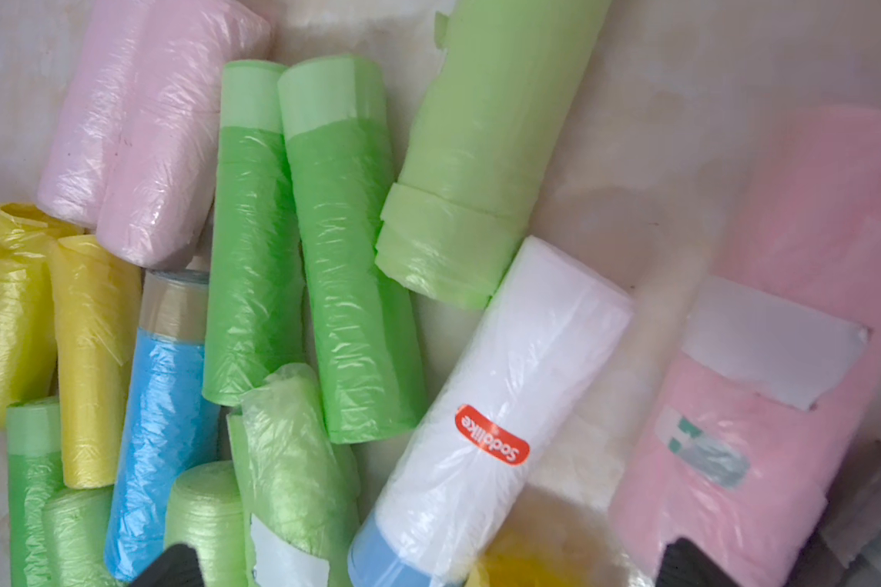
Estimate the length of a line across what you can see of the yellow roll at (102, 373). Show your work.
Actual span: about 12.5 cm
Endpoints: (93, 237), (110, 484)
Apparent span = sqrt((110 - 93)^2 + (484 - 237)^2) = 248 px
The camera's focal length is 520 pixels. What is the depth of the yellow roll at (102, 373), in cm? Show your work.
Distance from the camera = focal length * actual span / apparent span = 520 * 12.5 / 248 = 26.2 cm
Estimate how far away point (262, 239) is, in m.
0.232
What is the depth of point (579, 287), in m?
0.167
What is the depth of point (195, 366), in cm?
25.6
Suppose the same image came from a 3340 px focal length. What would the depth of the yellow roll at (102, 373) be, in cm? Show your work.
Distance from the camera = focal length * actual span / apparent span = 3340 * 12.5 / 248 = 168.3 cm
